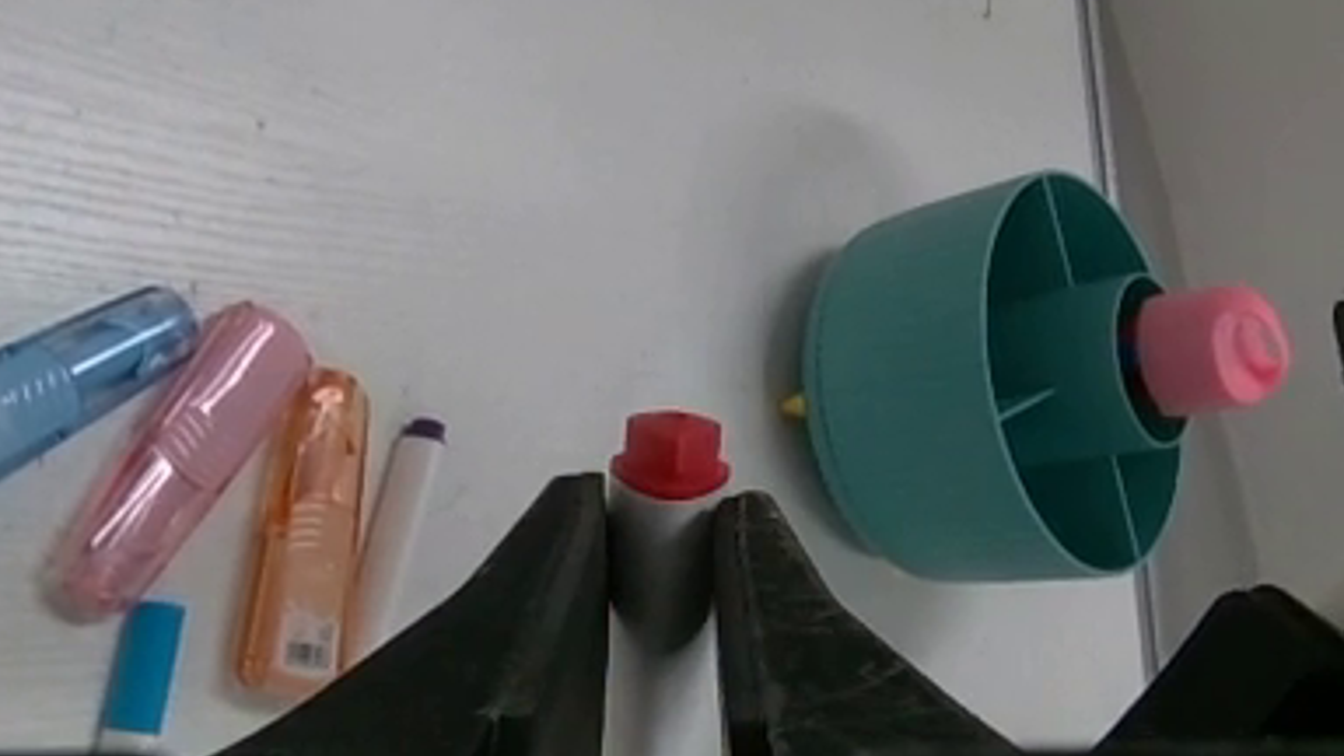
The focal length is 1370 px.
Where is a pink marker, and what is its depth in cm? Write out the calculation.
Pixel: (243, 376)
Endpoints: (77, 614), (279, 320)
Size in pixels = sqrt((279 - 77)**2 + (614 - 320)**2) = 357 px
Physical size ~ 8.5 cm
Distance = focal length * physical size / size in pixels = 1370 * 8.5 / 357 = 32.6 cm
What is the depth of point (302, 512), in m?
0.349
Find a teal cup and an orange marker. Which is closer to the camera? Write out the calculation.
Teal cup: at (992, 446), depth ~ 44.5 cm
Orange marker: at (306, 537), depth ~ 34.8 cm
Comparison: 34.8 < 44.5
Closer: orange marker
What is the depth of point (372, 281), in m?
0.388
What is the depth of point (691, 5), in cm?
51.0
